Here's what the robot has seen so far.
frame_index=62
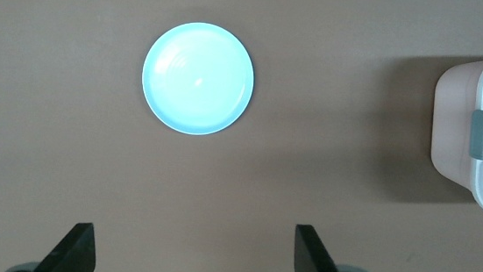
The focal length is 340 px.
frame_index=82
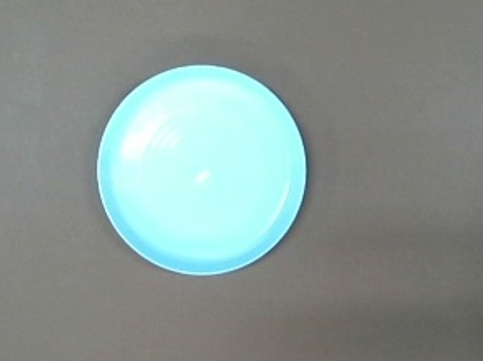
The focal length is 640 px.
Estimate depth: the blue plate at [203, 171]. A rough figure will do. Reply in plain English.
The camera is 0.58 meters from the blue plate at [203, 171].
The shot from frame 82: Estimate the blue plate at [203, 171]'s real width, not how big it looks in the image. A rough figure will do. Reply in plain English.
That'd be about 0.19 meters.
